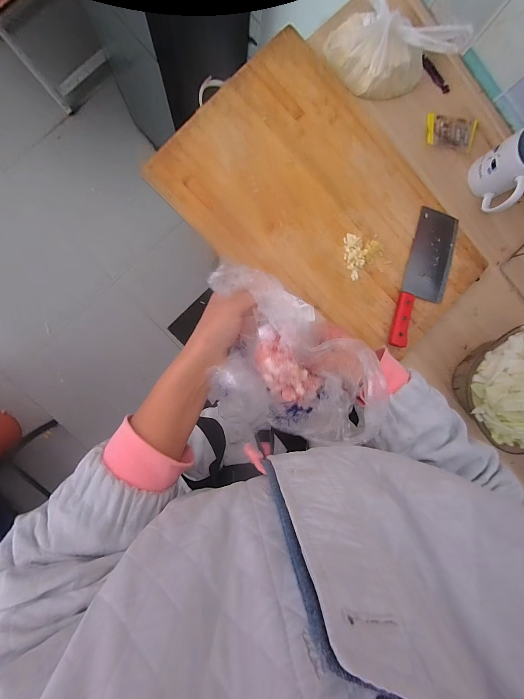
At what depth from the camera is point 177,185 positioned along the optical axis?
17.93 inches

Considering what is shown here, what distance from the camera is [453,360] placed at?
1.826ft

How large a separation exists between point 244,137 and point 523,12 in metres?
0.438

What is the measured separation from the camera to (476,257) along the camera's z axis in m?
0.519

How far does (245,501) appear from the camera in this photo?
0.216 m

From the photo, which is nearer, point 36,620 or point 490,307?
point 36,620

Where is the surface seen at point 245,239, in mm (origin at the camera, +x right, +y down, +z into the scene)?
(-29, -190, 474)

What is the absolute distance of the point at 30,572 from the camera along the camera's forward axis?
0.189 m

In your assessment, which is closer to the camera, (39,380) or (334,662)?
(334,662)

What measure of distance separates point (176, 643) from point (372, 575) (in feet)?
0.334

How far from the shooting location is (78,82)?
1051mm

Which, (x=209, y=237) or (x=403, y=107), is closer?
(x=209, y=237)

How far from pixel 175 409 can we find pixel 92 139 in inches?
57.33

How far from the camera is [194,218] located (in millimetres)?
460

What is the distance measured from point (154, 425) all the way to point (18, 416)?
1.264 m

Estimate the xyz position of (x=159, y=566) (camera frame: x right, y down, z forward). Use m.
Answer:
(-0.061, 0.129, 0.163)

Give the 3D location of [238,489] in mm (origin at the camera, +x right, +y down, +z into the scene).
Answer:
(-20, 119, 233)

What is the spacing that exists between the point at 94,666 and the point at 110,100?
1610 millimetres

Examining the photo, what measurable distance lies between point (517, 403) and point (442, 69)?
607mm

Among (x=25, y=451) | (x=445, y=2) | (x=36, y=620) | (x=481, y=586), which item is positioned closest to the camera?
(x=481, y=586)

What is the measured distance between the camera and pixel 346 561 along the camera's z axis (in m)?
0.144

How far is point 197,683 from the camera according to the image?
126mm

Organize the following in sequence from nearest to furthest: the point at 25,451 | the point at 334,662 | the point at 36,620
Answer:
the point at 334,662 → the point at 36,620 → the point at 25,451
